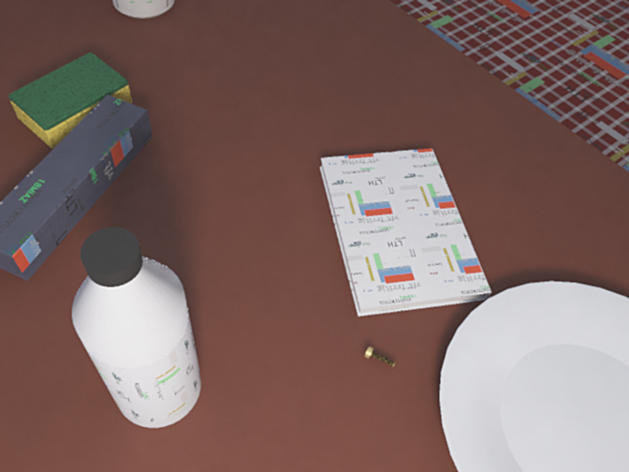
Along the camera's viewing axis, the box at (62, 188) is 51 cm out.
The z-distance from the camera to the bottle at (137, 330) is 33 cm.
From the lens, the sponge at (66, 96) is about 59 cm away.
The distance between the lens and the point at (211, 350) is 48 cm.
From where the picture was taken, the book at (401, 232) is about 55 cm away.
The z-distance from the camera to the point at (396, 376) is 48 cm.
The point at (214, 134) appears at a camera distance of 62 cm.
